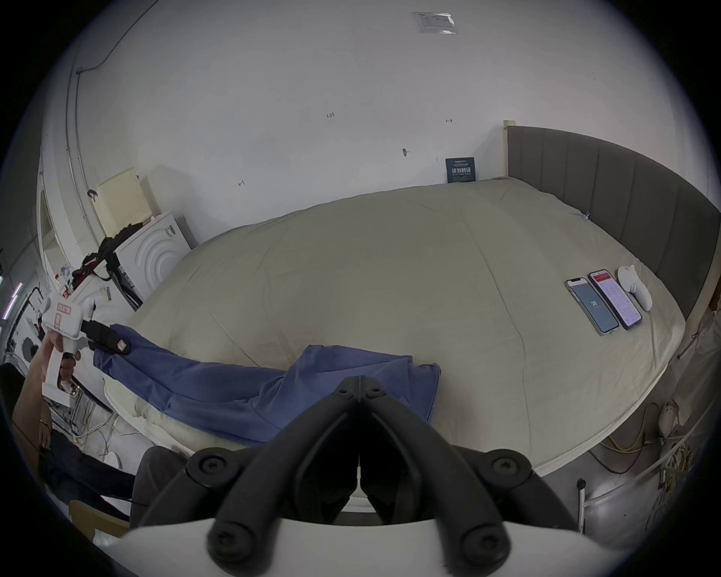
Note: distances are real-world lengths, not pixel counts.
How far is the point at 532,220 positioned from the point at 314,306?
0.667m

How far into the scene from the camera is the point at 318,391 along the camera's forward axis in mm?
222

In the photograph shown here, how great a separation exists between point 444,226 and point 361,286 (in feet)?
1.039

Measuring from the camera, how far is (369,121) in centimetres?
87.3

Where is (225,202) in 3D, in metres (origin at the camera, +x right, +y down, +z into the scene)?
(-0.901, -0.573, 1.160)

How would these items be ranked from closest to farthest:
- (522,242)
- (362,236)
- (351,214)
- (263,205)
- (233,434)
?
(233,434) < (522,242) < (362,236) < (351,214) < (263,205)

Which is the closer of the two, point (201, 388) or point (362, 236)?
point (201, 388)

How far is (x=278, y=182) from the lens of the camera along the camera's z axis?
3.577ft

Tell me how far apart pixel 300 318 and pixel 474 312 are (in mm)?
317

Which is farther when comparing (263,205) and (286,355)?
(263,205)

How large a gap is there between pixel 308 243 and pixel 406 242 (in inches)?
12.46

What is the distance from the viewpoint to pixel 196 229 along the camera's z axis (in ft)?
4.203

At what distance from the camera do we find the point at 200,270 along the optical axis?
76.6 centimetres

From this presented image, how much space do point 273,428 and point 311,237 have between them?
0.602 meters

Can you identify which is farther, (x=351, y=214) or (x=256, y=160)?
(x=256, y=160)

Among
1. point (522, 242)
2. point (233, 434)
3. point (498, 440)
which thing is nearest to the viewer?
point (498, 440)

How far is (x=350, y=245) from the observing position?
589 millimetres

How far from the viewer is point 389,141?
937 mm

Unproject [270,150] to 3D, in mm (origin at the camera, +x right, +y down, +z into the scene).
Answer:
(-507, -781, 971)

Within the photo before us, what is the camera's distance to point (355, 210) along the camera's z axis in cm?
83.1

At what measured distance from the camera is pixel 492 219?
21.14 inches

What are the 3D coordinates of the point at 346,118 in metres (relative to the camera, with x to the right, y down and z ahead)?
(-0.074, -0.876, 0.868)

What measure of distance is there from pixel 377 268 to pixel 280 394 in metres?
0.328
